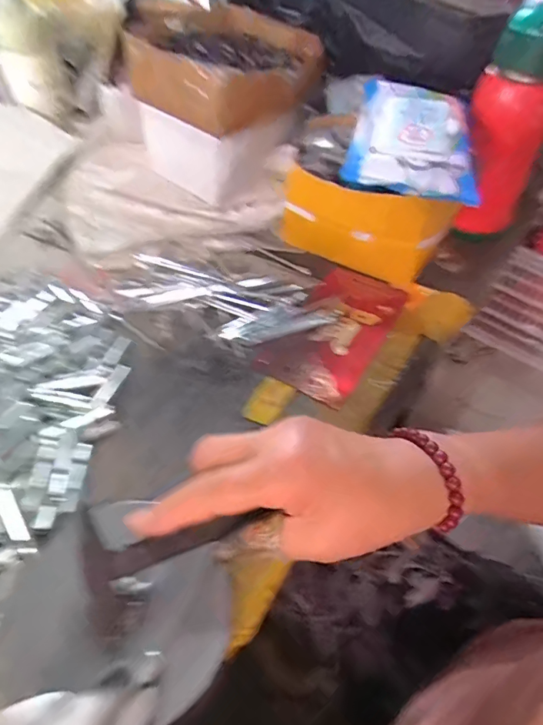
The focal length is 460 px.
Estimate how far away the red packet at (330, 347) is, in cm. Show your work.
Edge pixels: (367, 277), (296, 390)
True size ≈ 12.4 cm
Size in pixels = √((367 − 296)² + (390 − 277)²) = 133 px
Distance from the camera = focal length × true size ÷ size in pixels = 460 × 12.4 ÷ 133 = 42.9 cm
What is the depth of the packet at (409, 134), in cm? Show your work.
Edge pixels: (338, 173), (479, 196)
True size ≈ 12.7 cm
Size in pixels = √((479 − 338)² + (196 − 173)²) = 143 px
Distance from the camera = focal length × true size ÷ size in pixels = 460 × 12.7 ÷ 143 = 40.9 cm
